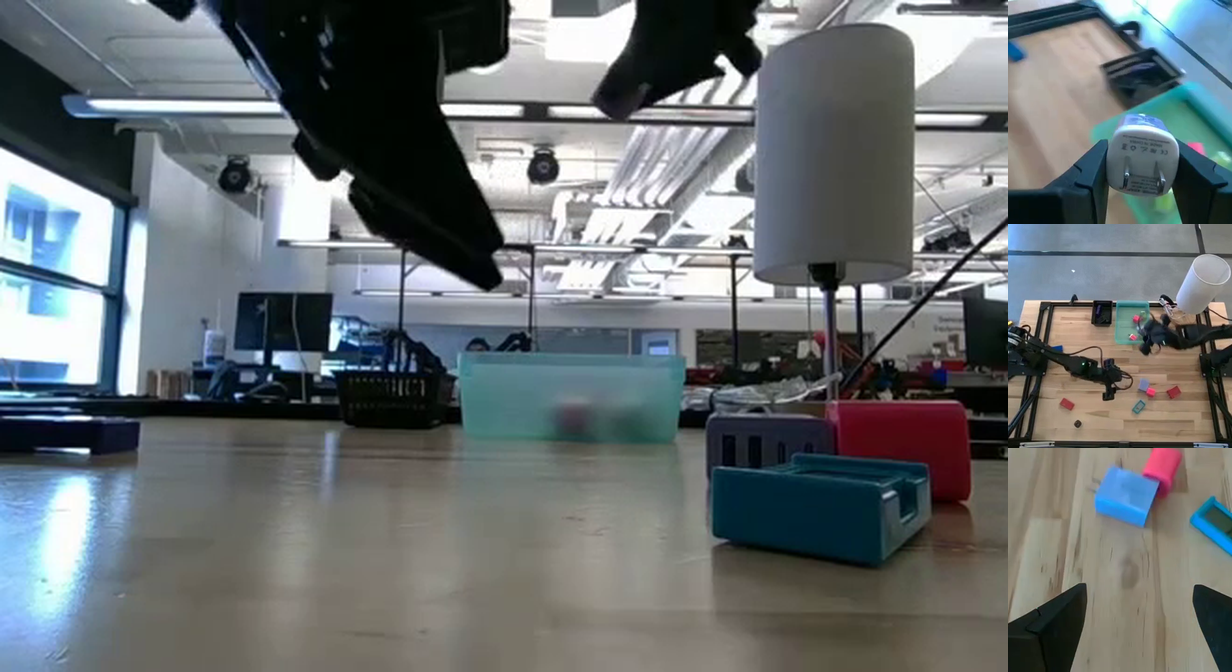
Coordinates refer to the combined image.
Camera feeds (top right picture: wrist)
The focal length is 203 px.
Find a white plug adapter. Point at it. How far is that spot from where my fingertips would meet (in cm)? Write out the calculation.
Where the fingertips would meet: at (1141, 146), depth: about 10.9 cm
White plug adapter: at (1142, 158), depth: about 8.3 cm
Forward = object depth - fingertip depth = 8.3 - 10.9 = -2.6 cm
Right of the fingertips: about -0.2 cm
Down from the fingertips: about 0.1 cm
Distance = sqrt(forward^2 + right^2 + down^2) = sqrt((-2.6)^2 + (-0.2)^2 + 0.1^2) = 2.6 cm
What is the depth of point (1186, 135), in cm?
41.8
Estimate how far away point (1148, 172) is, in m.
0.084
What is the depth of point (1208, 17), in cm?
247.3
